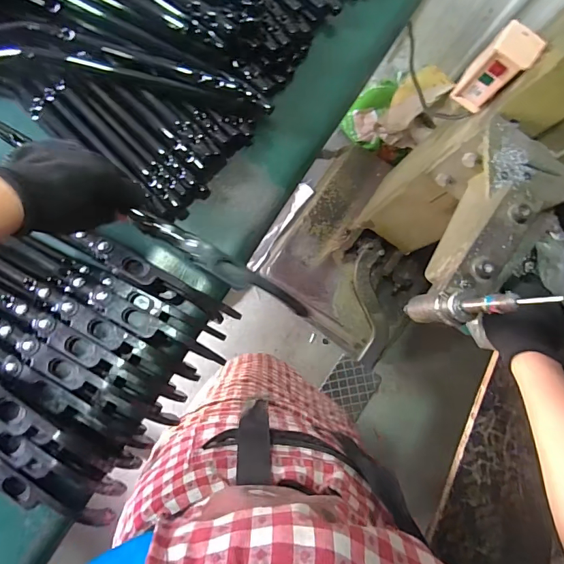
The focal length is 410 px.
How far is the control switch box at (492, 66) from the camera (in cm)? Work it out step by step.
Edge pixels: (532, 30), (461, 106)
Actual span ≈ 13.5 cm
Span in pixels = √((532 − 461)² + (106 − 30)²) = 104 px
Distance = focal length × actual span / span in pixels = 410 × 13.5 / 104 = 53.2 cm
